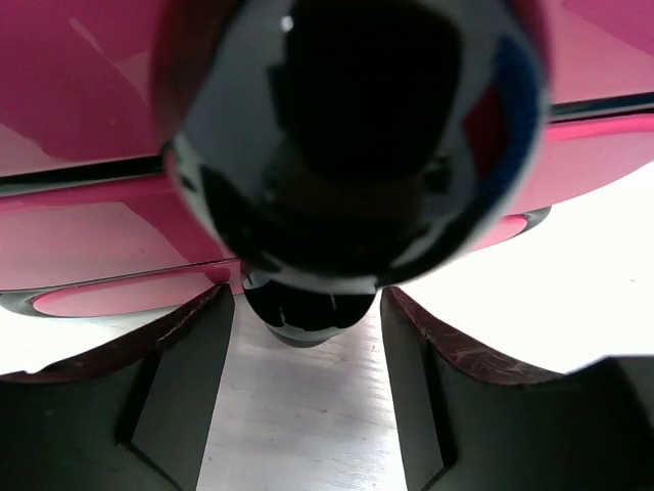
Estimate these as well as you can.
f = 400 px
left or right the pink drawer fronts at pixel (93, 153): Left.
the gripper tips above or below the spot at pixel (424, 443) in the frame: Above.
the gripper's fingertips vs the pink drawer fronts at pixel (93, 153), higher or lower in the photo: Lower.
